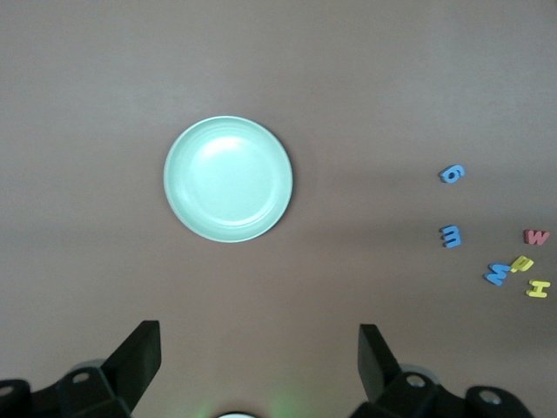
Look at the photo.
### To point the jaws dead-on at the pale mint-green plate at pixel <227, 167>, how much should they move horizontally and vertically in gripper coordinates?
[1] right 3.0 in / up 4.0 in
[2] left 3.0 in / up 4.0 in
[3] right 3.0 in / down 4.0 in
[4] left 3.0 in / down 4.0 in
2

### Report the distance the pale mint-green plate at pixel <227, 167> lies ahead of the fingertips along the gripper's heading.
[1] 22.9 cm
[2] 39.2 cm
2

